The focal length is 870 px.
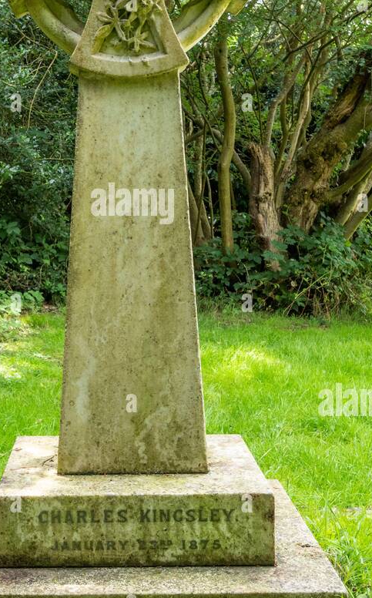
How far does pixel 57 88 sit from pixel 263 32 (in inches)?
111

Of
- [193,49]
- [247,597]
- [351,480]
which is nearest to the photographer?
[247,597]

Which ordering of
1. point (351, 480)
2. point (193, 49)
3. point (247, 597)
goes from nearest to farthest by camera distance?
point (247, 597) < point (351, 480) < point (193, 49)

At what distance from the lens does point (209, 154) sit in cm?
1287

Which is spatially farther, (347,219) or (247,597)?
(347,219)

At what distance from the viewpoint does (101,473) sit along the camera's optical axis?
3267 millimetres

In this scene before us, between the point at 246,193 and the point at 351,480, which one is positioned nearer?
the point at 351,480

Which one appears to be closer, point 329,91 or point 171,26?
point 171,26

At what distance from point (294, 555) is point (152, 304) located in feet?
3.44

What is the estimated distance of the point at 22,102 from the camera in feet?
36.0

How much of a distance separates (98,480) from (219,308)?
307 inches

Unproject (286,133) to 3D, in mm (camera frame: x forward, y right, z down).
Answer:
(11644, 1344, -2221)

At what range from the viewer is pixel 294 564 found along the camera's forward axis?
3.19 m

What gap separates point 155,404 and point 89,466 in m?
0.34

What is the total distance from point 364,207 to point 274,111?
1775mm

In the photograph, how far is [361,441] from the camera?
17.6ft

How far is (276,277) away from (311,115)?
328 cm

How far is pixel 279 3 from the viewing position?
1069 cm

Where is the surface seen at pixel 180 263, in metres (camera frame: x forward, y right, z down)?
(3.27, -0.02, -0.13)

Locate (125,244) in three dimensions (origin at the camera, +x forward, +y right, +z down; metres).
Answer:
(3.23, -0.23, -0.20)

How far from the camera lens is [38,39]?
37.4ft

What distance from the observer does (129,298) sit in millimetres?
3245

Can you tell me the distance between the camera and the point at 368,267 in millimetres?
11939
